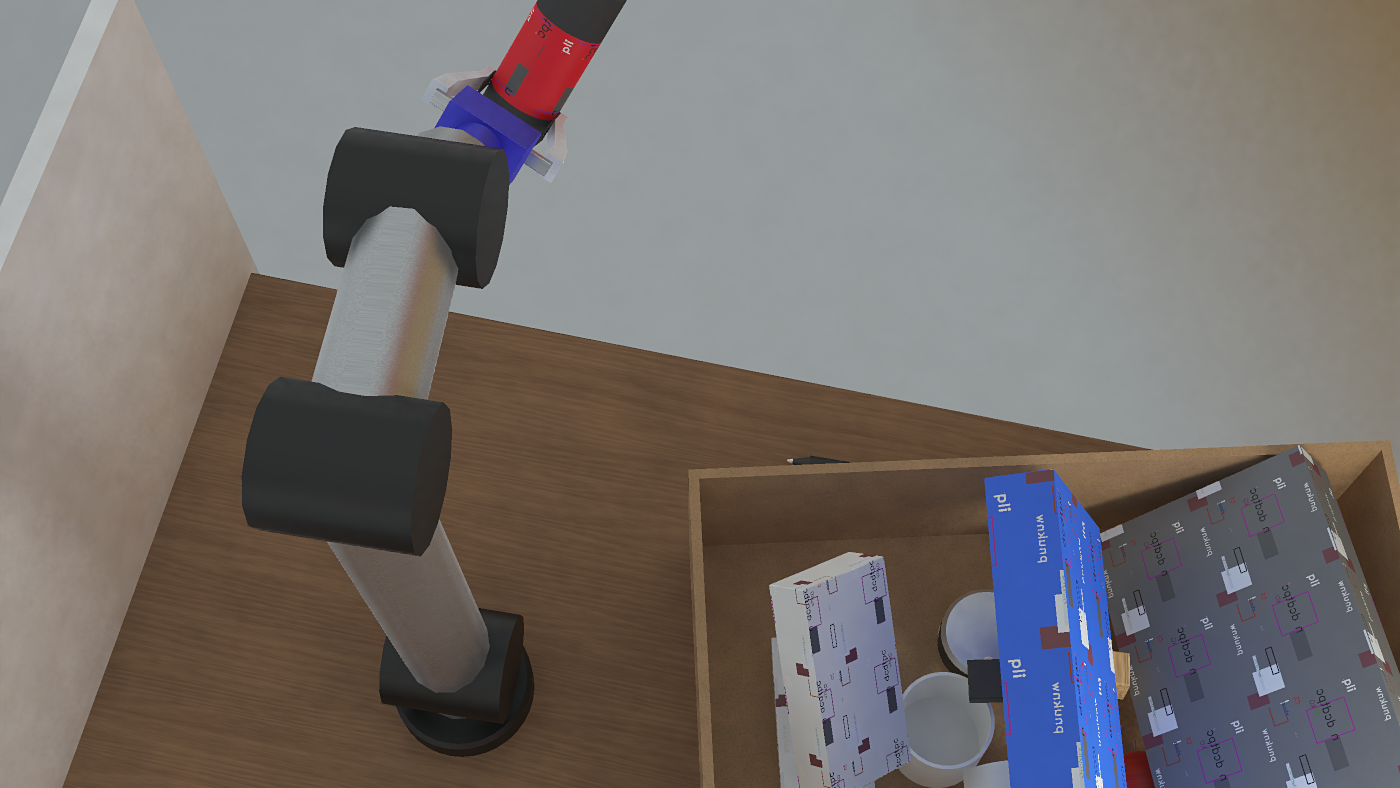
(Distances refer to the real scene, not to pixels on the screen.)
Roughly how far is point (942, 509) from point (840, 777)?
0.938 feet

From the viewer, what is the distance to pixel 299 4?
2806 mm

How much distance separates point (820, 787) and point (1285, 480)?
18.39 inches

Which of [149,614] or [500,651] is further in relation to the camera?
[149,614]

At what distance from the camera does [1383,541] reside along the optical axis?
5.007ft

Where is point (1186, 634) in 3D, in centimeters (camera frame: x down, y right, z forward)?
(20.1, 40.7, 149.4)

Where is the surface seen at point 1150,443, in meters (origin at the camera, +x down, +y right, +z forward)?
(0.069, 0.630, 2.495)

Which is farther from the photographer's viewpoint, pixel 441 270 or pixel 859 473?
pixel 859 473

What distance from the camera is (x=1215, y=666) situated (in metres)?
1.465

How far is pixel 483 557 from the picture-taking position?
1.659 meters

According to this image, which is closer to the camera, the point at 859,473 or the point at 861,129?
the point at 859,473

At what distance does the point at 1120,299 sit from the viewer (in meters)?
2.590

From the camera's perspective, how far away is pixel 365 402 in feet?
3.468

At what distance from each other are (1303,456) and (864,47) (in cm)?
143.1

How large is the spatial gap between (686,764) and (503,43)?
151.1 centimetres

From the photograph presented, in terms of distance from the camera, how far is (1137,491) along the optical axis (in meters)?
1.585

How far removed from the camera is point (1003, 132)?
2.710 meters

